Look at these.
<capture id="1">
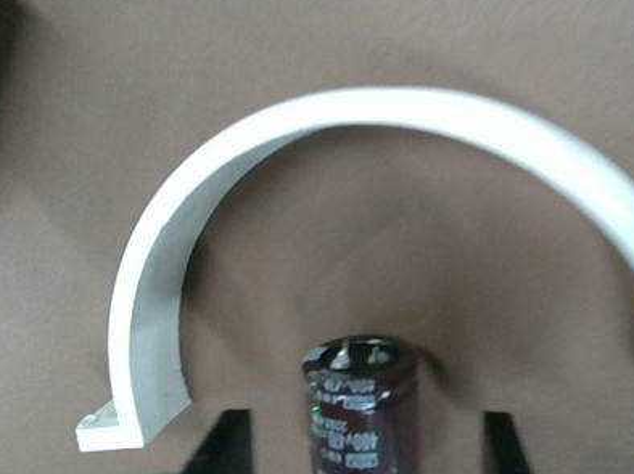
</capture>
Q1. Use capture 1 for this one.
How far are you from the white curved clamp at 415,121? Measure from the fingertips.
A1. The gap is 3.6 in.

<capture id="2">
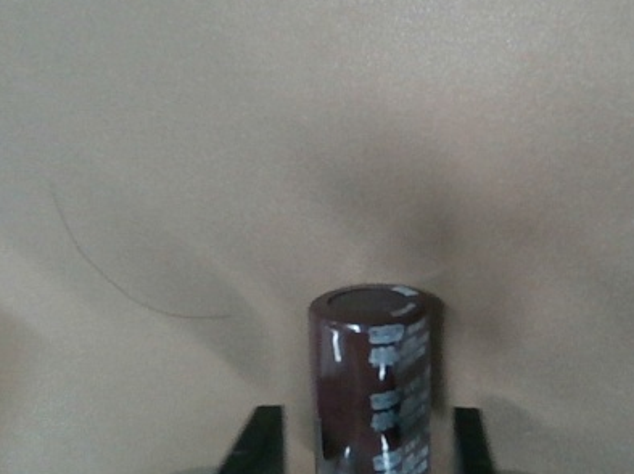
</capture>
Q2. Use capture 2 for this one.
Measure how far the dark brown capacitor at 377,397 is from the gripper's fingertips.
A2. I'd put it at 1.1 in.

